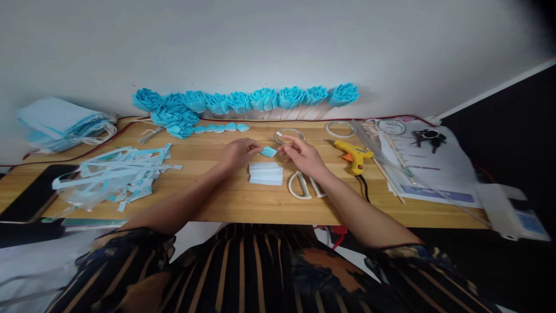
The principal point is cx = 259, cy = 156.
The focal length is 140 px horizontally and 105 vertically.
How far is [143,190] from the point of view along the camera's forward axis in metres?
0.315

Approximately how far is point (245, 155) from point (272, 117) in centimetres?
24.0

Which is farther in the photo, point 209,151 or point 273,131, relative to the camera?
point 273,131

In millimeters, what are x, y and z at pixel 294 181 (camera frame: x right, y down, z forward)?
(87, 83, 337)

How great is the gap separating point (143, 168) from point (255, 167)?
0.271 meters

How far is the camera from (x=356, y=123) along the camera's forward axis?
43.8cm

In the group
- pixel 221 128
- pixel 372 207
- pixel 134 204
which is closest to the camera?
pixel 372 207

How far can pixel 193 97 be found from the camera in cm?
35.6

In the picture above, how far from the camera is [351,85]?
320mm

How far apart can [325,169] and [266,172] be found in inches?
5.09

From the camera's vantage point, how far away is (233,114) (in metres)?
0.464

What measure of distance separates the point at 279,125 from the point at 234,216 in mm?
364

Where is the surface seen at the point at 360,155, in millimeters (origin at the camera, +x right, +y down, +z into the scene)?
(262, 0, 354)

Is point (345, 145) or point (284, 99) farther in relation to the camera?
point (345, 145)

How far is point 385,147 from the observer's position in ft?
1.244

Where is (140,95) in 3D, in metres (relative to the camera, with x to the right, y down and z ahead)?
(-0.268, -0.179, 0.306)

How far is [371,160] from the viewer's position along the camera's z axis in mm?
373

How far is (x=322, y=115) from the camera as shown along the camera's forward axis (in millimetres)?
458

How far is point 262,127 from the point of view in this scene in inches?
17.35

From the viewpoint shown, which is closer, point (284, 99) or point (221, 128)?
point (284, 99)

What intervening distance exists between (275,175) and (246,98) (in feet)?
0.890

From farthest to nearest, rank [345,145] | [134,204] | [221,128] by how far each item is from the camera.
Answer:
[221,128], [345,145], [134,204]

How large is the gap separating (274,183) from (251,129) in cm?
23.6
